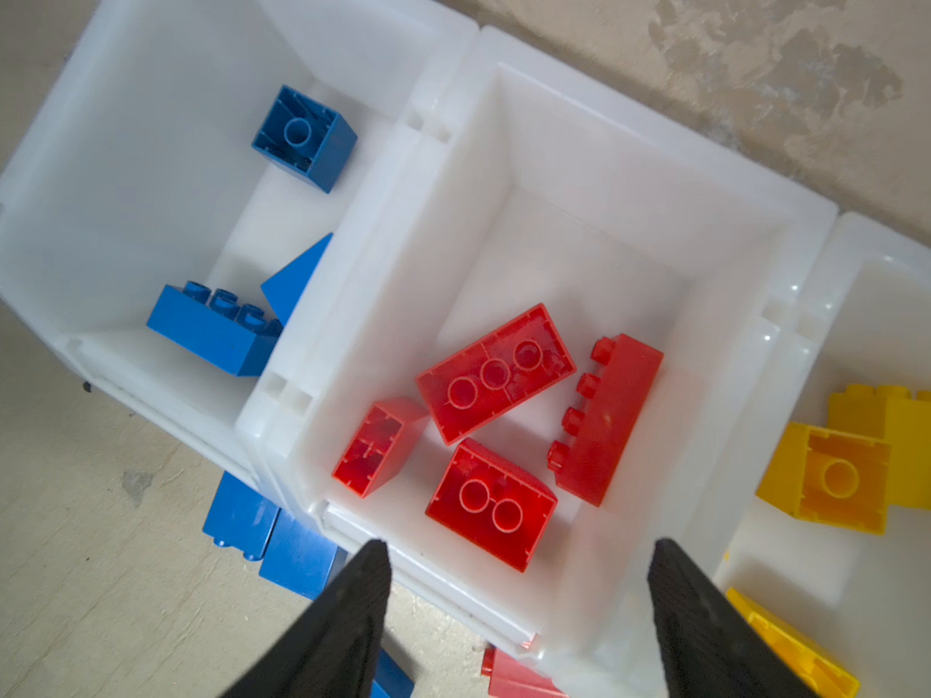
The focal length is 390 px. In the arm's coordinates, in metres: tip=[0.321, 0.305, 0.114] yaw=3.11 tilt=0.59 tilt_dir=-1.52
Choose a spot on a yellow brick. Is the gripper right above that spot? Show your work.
Yellow brick: pixel (924, 427)
Going straight down, the gripper lands at: (526, 490)
Gap right in the picture ≈ 0.155 m
Gap up in the picture ≈ 0.026 m
Picture right, in the arm's axes = (cos(yaw), sin(yaw)) = (cos(3.11), sin(3.11)) = (-1.000, 0.032)
Picture up, in the arm's axes = (-sin(yaw), cos(yaw)) = (-0.032, -1.000)
Move = gap right × picture right + gap up × picture up = 0.155 × (-1.000, 0.032) + 0.026 × (-0.032, -1.000) = (-0.156, -0.021) m
Target = tip + move = (0.321, 0.305) + (-0.156, -0.021) = (0.165, 0.284) m
Distance to move = √((-0.156)² + (-0.021)²) = 0.157 m
Lined up (within 0.02 m)? 0.157 ≥ 0.02, so no
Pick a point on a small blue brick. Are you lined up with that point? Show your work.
Small blue brick: pixel (307, 136)
Going straight down, the gripper lands at: (526, 490)
Gap right in the picture ≈ -0.109 m
Gap up in the picture ≈ 0.159 m
Picture right, in the arm's axes = (cos(yaw), sin(yaw)) = (cos(3.11), sin(3.11)) = (-1.000, 0.032)
Picture up, in the arm's axes = (-sin(yaw), cos(yaw)) = (-0.032, -1.000)
Move = gap right × picture right + gap up × picture up = -0.109 × (-1.000, 0.032) + 0.159 × (-0.032, -1.000) = (0.104, -0.162) m
Target = tip + move = (0.321, 0.305) + (0.104, -0.162) = (0.425, 0.143) m
Distance to move = √(0.104² + (-0.162)²) = 0.193 m
Lined up (within 0.02 m)? 0.193 ≥ 0.02, so no
